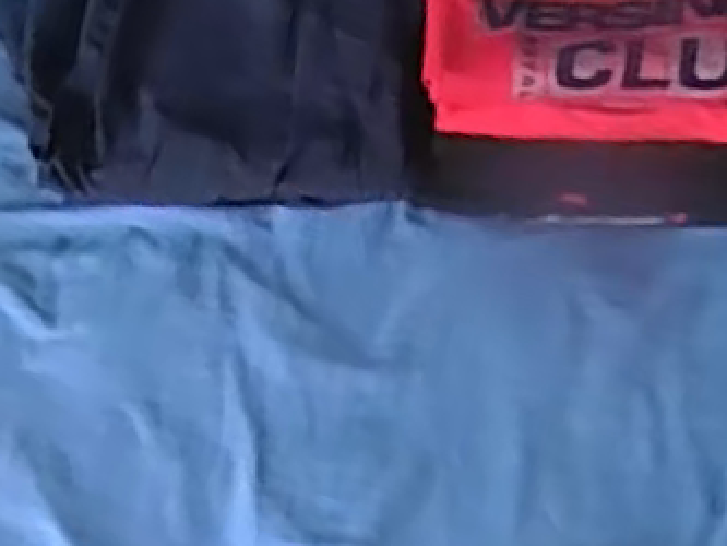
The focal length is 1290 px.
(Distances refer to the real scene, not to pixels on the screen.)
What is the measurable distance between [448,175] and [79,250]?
285 millimetres

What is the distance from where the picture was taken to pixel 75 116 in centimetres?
99.8

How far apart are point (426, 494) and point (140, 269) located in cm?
27.2

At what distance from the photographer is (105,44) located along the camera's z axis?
1039 millimetres

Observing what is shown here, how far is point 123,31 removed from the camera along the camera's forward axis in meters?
1.044

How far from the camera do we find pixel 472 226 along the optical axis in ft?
3.284

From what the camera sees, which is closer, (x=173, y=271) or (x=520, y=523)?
(x=520, y=523)

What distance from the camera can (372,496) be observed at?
0.854m

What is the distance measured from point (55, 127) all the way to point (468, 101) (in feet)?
1.043

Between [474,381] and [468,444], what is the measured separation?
2.01 inches

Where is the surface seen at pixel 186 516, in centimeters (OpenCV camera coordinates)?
(-11.5, 15.8, 83.3)

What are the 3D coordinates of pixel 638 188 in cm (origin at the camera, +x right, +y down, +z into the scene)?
(20.7, -6.4, 100.0)

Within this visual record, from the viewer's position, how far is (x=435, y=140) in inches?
38.49

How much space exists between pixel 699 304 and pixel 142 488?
1.372ft

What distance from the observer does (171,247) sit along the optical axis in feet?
3.166

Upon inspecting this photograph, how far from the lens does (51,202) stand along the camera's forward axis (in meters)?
0.983

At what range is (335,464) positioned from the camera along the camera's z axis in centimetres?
86.5

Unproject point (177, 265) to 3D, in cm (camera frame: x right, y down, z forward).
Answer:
(-13.9, -0.6, 95.7)

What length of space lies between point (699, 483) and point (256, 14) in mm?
499
